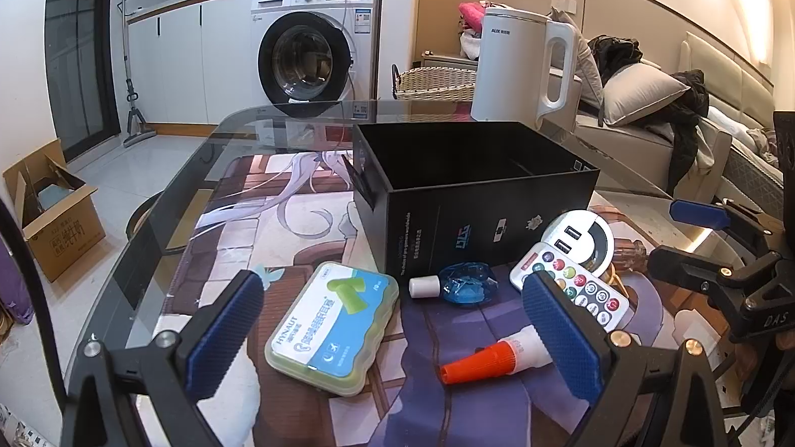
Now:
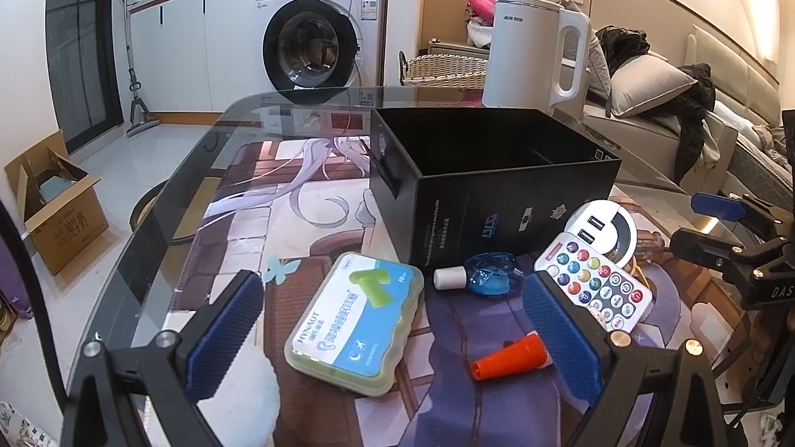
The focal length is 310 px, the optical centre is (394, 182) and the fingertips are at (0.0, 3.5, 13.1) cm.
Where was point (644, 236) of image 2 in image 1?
[625, 245]
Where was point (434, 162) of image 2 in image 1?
[409, 176]
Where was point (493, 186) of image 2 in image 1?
[465, 199]
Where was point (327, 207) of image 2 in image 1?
[311, 219]
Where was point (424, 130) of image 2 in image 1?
[401, 146]
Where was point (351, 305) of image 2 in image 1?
[327, 311]
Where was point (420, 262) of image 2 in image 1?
[395, 272]
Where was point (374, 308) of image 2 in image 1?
[349, 314]
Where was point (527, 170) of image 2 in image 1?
[500, 183]
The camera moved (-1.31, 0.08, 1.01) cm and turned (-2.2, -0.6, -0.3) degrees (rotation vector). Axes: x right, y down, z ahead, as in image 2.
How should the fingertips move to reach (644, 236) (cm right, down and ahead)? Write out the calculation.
In image 1: (625, 245)
Lens distortion: too large to triangulate
Depth ~ 19.3 cm
Right of the camera ~ 21.0 cm
Down from the camera ~ 4.5 cm
From the fingertips = (right, down, depth) - fingertips = (21.0, 4.5, 19.3) - (0.0, 3.5, 13.1) = (21.0, 1.0, 6.2) cm
Would closing now pinch that exact spot? no
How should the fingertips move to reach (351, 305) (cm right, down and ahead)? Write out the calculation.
In image 1: (327, 311)
Lens distortion: too large to triangulate
Depth ~ 14.9 cm
Right of the camera ~ -2.2 cm
Down from the camera ~ 6.3 cm
From the fingertips = (right, down, depth) - fingertips = (-2.2, 6.3, 14.9) - (0.0, 3.5, 13.1) = (-2.2, 2.8, 1.8) cm
Would closing now pinch that exact spot? no
